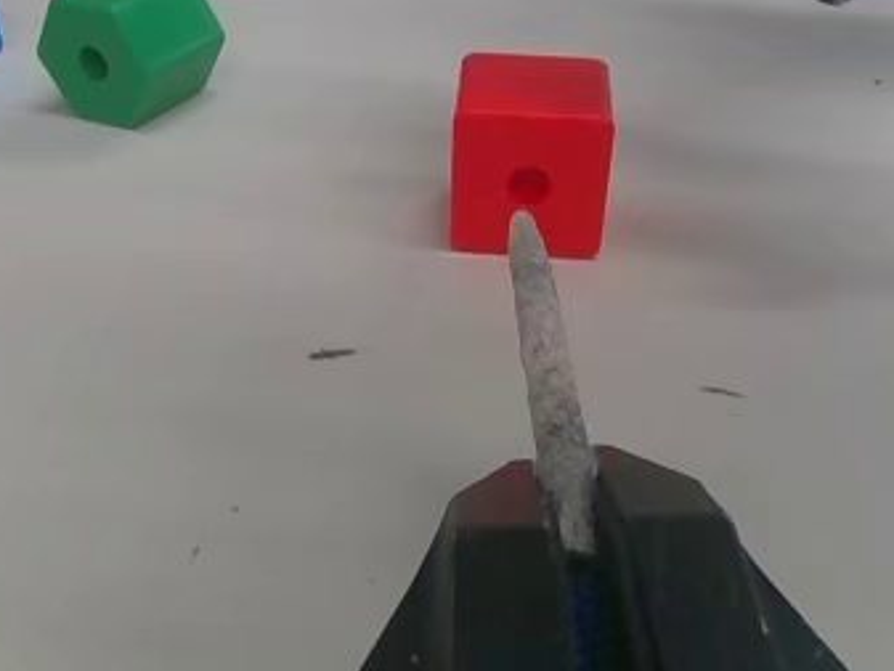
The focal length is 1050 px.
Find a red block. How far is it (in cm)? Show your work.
Pixel: (531, 155)
Edge pixels: (453, 151), (615, 160)
Size in the image = sqrt((615 - 453)^2 + (160 - 151)^2) = 162 px
Real size ≈ 2.9 cm
Distance = focal length * real size / size in the image = 1050 * 2.9 / 162 = 18.8 cm
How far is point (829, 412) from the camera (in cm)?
16.4
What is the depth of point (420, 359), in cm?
17.2
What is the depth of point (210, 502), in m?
0.144
